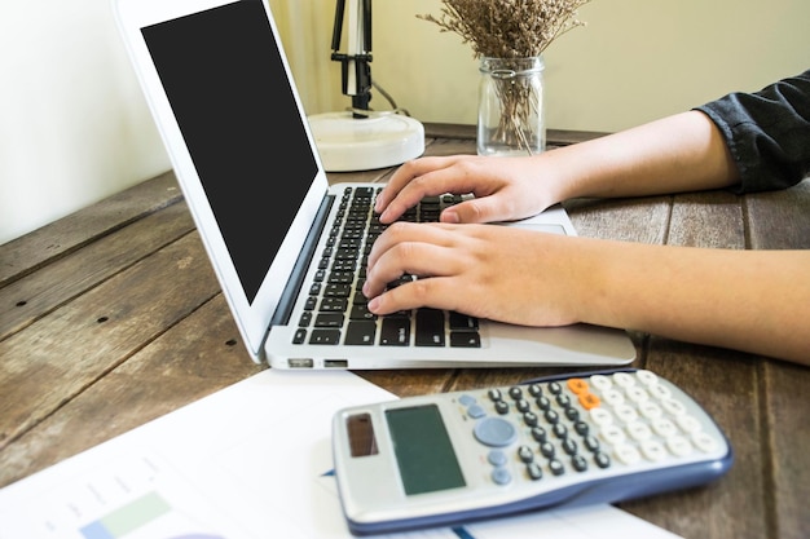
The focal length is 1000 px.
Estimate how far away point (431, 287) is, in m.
0.566
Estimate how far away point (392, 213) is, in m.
0.705
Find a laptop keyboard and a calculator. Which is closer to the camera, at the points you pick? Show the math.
Laptop keyboard: pixel (348, 278), depth ≈ 62.2 cm
Calculator: pixel (519, 450), depth ≈ 47.3 cm
Compare the depths: 47.3 < 62.2
Answer: calculator
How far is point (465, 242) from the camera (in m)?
0.594
